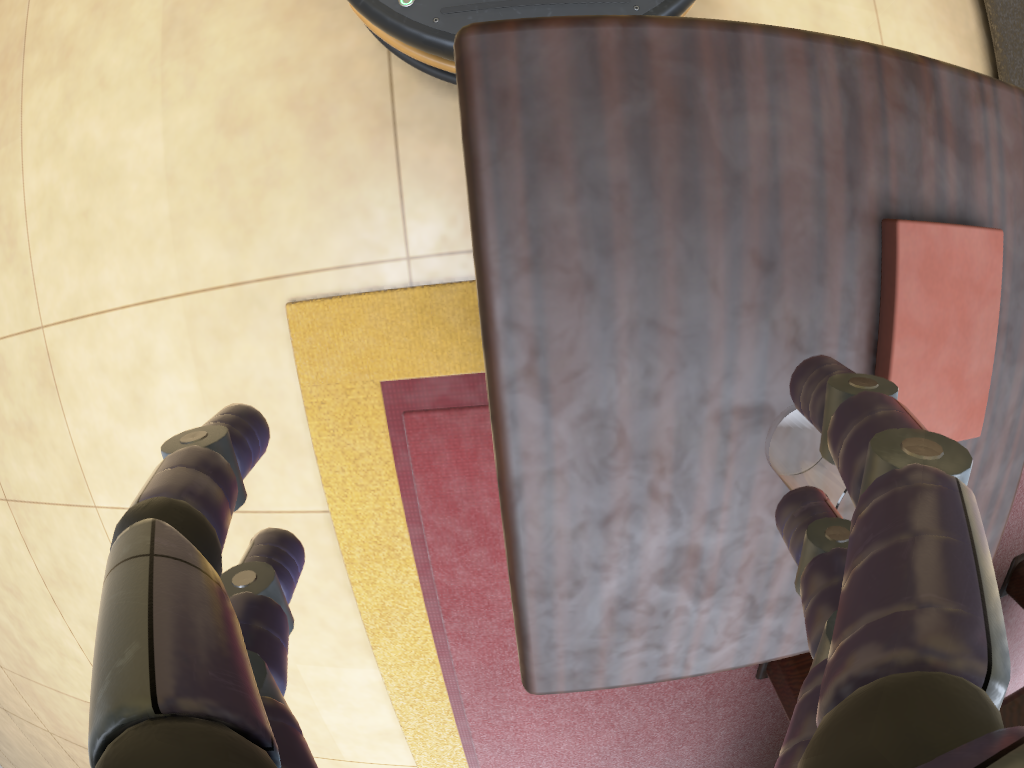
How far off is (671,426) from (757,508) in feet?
0.352

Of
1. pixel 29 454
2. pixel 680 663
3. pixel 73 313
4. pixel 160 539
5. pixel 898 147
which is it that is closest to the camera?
pixel 160 539

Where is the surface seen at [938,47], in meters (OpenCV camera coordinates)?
(0.952, -0.751, 0.726)

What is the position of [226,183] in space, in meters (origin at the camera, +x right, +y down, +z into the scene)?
(-0.550, -0.386, 0.862)

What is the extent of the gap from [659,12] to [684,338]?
507 millimetres

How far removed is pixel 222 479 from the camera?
10.6 centimetres

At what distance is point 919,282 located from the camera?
11.63 inches

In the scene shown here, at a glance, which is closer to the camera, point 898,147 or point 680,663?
point 898,147

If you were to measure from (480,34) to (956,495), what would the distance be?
0.333 meters

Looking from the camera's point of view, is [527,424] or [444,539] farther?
[444,539]

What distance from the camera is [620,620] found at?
406mm

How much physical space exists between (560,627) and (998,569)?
175.0 centimetres

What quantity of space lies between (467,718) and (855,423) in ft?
4.847

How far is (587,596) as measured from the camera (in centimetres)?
39.8

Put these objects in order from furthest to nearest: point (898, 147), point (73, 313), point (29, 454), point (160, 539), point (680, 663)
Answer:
point (29, 454)
point (73, 313)
point (680, 663)
point (898, 147)
point (160, 539)

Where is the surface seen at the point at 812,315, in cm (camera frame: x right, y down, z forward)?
(21.1, -4.8, 32.7)

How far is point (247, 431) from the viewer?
13.4cm

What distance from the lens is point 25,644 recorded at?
53.04 inches

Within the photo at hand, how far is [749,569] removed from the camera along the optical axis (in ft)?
1.282

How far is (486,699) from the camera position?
121.4cm

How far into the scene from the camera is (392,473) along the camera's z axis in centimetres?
101.7

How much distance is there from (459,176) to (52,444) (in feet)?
4.217
